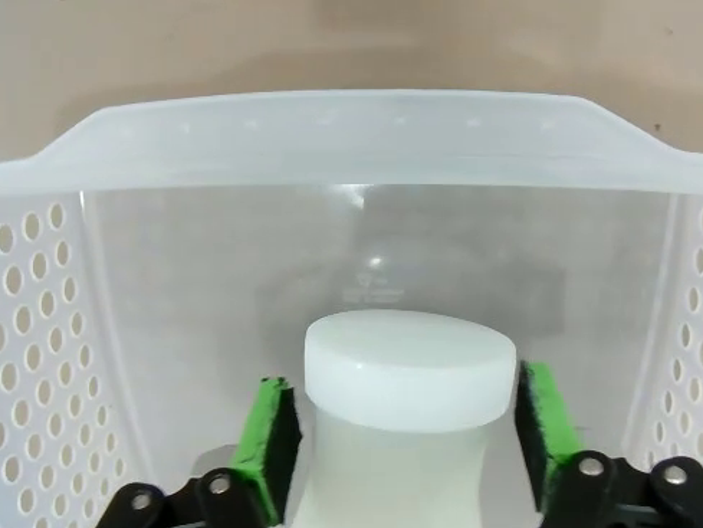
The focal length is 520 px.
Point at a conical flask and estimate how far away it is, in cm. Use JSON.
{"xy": [400, 367], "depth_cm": 11.3}
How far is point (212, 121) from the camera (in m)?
0.07
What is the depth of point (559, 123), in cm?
6.5
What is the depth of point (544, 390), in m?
0.13
